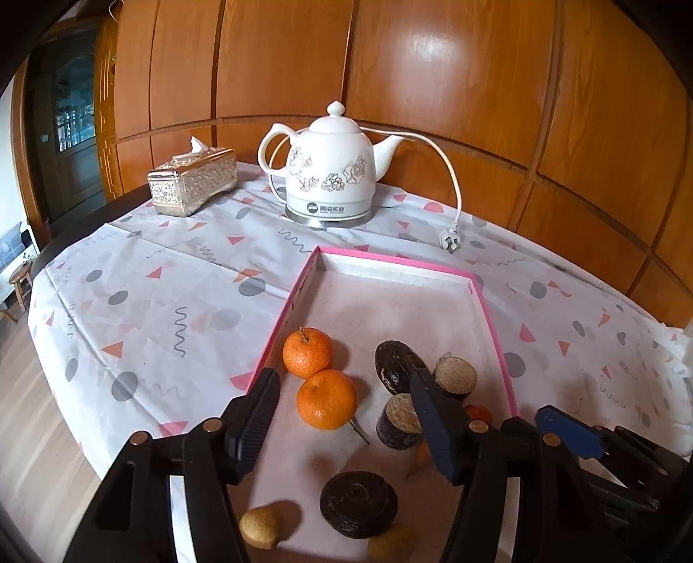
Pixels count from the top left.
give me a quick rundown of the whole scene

A table with a patterned cloth holds a pink-rimmed tray containing two orange citrus fruits, several dark-skinned pieces and some brownish round items. Behind the tray are a white floral kettle and an ornate tissue box, against a brown panelled wall. Black gripper fingers reach in from the bottom of the view.

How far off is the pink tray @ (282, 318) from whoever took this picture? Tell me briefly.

Its depth is about 209 millimeters.

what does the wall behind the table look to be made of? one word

Wood

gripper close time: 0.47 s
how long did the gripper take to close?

0.47 s

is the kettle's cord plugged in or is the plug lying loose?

Plug lying loose on the table

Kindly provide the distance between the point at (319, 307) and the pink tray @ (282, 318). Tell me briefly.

Approximately 59 millimeters.

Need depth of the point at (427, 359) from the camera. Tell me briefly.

It's about 223 millimeters away.

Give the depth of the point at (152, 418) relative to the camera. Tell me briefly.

That's 149 millimeters.

